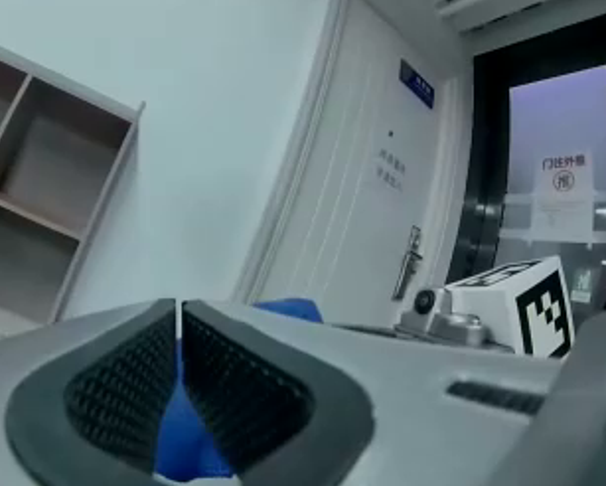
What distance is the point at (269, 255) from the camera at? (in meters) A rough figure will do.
0.97 meters.
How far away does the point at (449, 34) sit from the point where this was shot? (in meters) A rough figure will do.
Roughly 1.64 meters.
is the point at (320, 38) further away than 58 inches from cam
Nope.
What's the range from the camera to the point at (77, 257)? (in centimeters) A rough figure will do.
Looks like 51 centimeters.
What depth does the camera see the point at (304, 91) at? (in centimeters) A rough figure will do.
Somewhere near 95 centimeters.
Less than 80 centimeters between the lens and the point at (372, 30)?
Nope.
